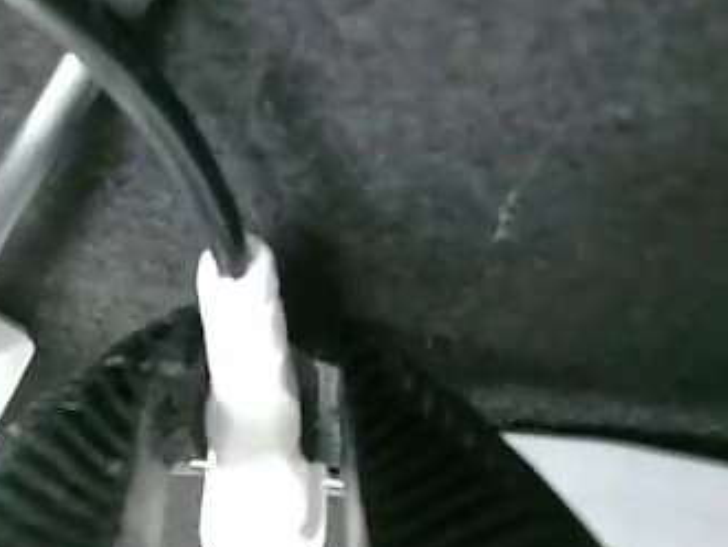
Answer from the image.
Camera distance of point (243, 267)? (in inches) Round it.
That's 4 inches.
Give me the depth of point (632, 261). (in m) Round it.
It's about 0.10 metres away.
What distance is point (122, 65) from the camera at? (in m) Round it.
Depth: 0.09 metres.
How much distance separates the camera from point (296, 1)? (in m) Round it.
Estimated at 0.09 metres.
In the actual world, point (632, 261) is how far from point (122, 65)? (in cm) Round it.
About 5 centimetres.
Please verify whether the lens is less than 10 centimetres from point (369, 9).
Yes
